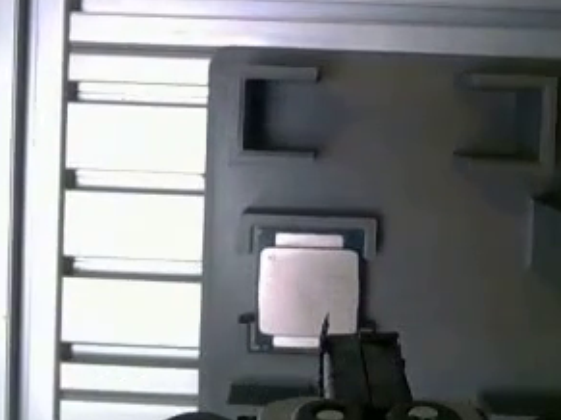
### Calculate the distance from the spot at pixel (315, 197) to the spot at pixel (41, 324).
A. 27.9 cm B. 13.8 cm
B.

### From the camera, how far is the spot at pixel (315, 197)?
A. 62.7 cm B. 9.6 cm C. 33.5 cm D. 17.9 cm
C.

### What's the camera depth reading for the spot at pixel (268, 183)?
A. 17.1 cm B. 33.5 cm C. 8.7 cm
B.

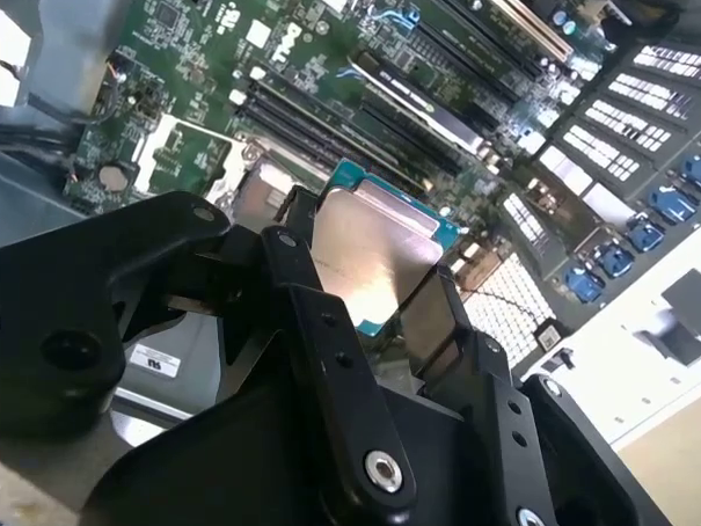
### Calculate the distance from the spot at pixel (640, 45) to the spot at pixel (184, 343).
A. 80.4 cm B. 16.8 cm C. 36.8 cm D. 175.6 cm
C.

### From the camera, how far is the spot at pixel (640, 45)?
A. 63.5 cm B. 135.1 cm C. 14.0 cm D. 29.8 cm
D.

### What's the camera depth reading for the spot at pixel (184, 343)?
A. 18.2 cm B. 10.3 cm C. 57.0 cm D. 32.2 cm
D.

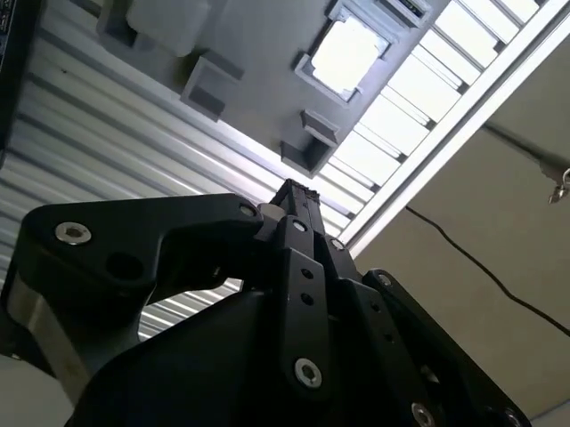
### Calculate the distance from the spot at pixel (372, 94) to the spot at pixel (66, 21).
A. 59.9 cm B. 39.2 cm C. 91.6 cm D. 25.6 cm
D.

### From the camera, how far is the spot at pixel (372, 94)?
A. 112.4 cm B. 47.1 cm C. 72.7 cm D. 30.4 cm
D.

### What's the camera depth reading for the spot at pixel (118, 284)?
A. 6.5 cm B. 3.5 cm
A.

